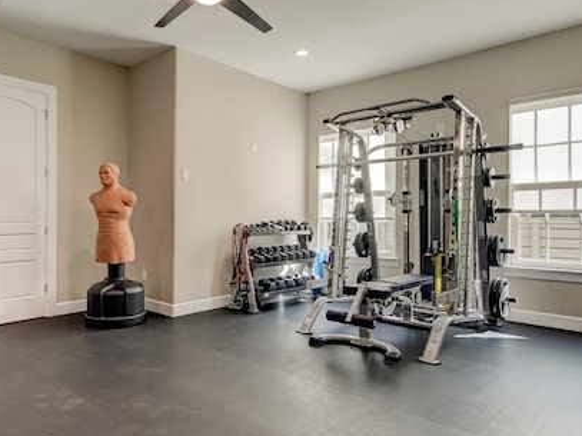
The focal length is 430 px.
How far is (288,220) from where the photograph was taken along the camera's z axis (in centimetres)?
623

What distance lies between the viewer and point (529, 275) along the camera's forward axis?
500cm

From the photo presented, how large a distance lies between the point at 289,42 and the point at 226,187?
74.3 inches

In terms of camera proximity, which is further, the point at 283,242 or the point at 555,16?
the point at 283,242

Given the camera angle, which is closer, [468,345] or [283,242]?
[468,345]

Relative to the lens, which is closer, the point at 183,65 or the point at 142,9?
the point at 142,9

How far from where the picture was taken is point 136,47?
187 inches

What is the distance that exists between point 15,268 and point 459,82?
5491 millimetres

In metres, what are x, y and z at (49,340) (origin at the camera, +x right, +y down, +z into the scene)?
(-2.20, 1.12, 3.71)

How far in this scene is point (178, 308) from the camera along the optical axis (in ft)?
15.8

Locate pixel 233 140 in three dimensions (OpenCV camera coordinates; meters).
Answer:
(-0.76, -1.01, 5.57)

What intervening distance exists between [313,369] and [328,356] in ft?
1.16

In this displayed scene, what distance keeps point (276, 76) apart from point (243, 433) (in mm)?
4833

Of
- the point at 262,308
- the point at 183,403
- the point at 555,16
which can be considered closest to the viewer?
the point at 183,403

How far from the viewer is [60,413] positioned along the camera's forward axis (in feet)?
7.69

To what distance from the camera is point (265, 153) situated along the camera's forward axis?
6063 millimetres

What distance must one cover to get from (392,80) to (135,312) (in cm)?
439

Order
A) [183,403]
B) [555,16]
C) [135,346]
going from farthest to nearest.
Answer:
[555,16], [135,346], [183,403]

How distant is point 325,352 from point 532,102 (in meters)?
3.54

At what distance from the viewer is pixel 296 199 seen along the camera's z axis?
6.66 m

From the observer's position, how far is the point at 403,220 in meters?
5.24

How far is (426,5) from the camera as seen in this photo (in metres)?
4.08

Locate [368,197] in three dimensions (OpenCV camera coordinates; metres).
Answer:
(0.79, -0.22, 4.71)
